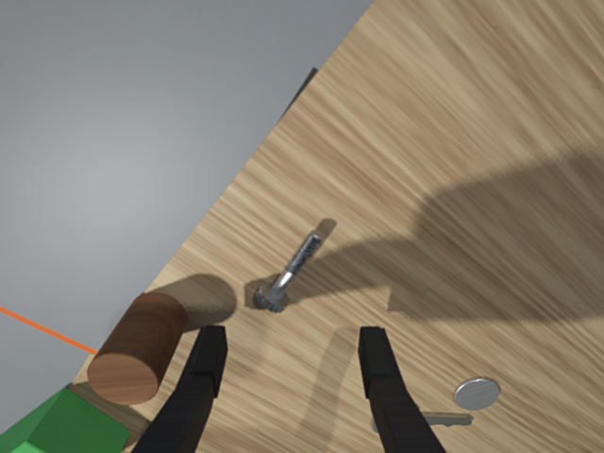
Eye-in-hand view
Relative to the camera, the cylinder near 139,350 sits at a depth of 13.9 centimeters.
The straight-line distance between the spot at pixel 133,122 and the cylinder near 139,350 is 8.5 centimeters.
Along the camera's viewing axis, the coin near 476,394 is 19.2 centimeters out.
Along the camera's viewing axis, the bolt near 276,292 is 15.7 centimeters out.
The camera's distance to the spot at pixel 575,25 comes out to 12.3 centimeters.
Of the spot at pixel 447,424 and the spot at pixel 133,122, the one sitting further away is the spot at pixel 447,424.
